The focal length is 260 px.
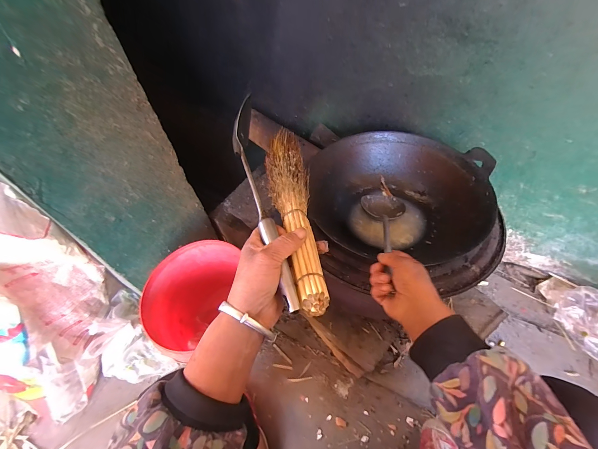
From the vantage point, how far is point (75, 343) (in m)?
0.660

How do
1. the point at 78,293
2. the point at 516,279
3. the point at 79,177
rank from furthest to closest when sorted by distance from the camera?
the point at 516,279
the point at 78,293
the point at 79,177

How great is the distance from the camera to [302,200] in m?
0.361

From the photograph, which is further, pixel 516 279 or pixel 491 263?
pixel 516 279

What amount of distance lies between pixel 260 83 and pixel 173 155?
41.8 centimetres

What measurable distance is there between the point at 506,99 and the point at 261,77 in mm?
656

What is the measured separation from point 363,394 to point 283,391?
0.203 m

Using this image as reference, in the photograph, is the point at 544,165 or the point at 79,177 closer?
the point at 79,177

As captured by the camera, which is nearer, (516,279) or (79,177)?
(79,177)

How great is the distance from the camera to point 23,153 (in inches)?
15.44

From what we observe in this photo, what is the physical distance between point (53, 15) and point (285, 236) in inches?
17.31

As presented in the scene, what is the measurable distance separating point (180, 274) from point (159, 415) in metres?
0.495

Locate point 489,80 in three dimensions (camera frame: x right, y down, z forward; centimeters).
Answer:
(40.4, -30.6, 56.2)

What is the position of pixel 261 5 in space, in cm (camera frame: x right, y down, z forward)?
(-9.8, -56.7, 68.7)

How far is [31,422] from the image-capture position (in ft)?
2.168

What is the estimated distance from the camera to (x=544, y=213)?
69.8 centimetres

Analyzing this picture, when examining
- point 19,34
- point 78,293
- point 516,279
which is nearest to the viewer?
point 19,34

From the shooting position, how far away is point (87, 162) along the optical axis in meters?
0.475

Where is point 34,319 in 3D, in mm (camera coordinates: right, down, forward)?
(-585, 210, 586)

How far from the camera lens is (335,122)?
32.76 inches

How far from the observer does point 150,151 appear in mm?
555

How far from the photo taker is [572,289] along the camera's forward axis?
0.760 meters

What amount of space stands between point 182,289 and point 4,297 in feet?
1.055
